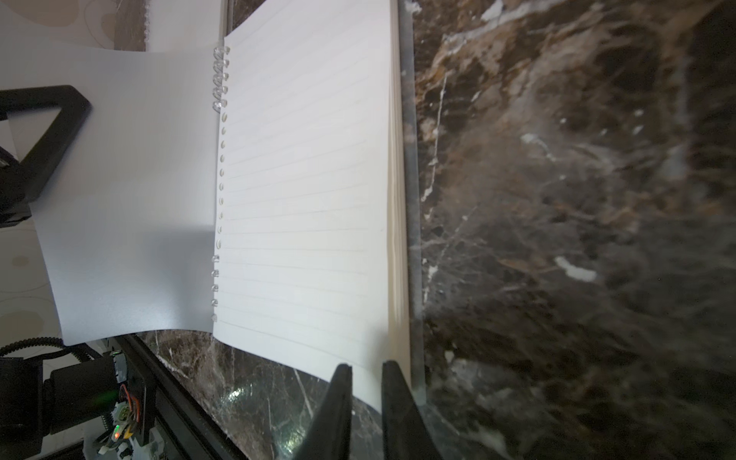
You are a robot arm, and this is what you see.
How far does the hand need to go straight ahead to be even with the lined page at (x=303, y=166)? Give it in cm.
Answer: 7.5 cm
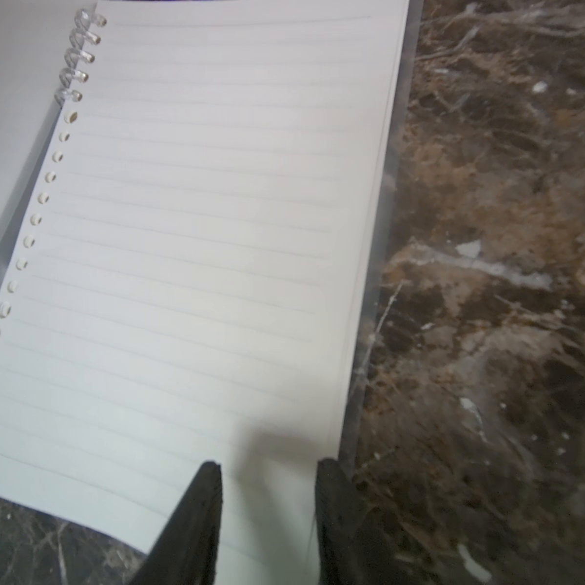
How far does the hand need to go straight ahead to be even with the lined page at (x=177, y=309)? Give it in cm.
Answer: 4.5 cm
